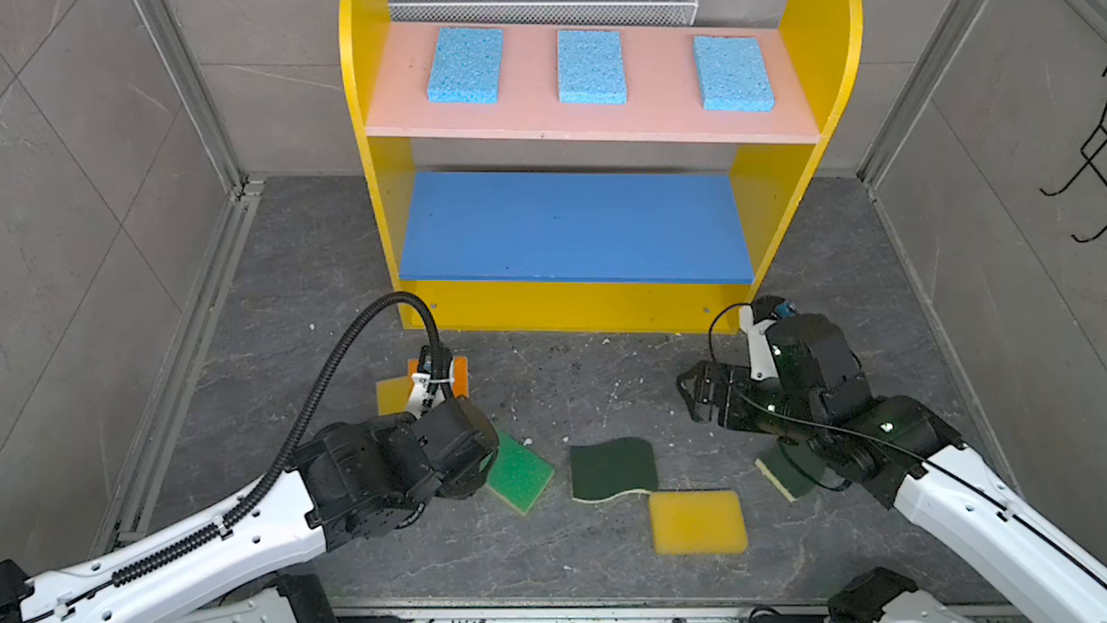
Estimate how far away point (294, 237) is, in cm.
114.3
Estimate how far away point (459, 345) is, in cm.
100.6
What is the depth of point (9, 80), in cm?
73.1
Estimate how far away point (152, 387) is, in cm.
101.9
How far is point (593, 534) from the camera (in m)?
0.837
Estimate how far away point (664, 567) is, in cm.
81.2
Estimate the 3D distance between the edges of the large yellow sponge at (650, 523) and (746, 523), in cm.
12.0
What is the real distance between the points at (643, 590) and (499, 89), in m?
0.615
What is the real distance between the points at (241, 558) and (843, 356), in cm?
51.4
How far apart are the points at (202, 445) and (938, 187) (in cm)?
118.8
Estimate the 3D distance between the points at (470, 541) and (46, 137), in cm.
70.4
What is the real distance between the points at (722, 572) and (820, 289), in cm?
48.2
